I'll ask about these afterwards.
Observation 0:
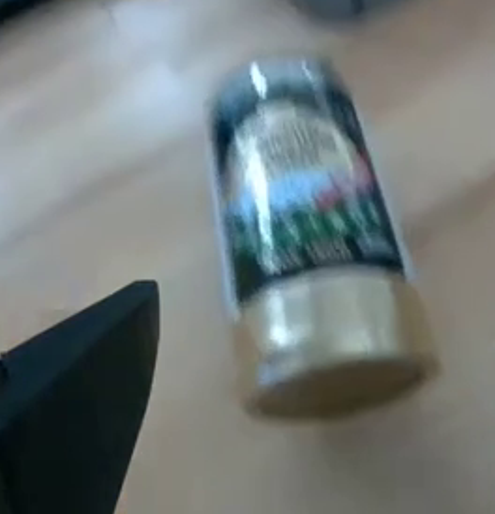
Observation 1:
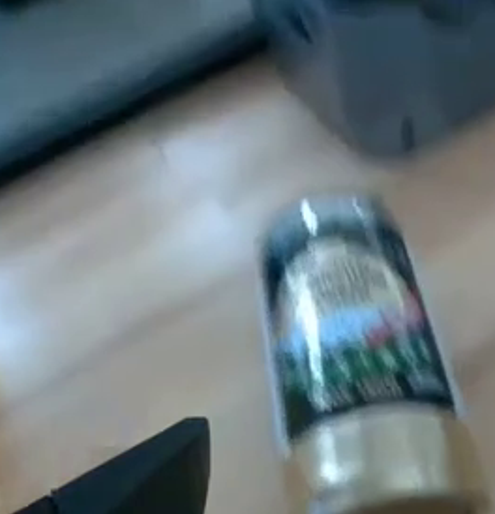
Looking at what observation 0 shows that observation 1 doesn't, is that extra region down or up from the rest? down
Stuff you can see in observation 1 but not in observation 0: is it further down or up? up
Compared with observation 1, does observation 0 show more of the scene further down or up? down
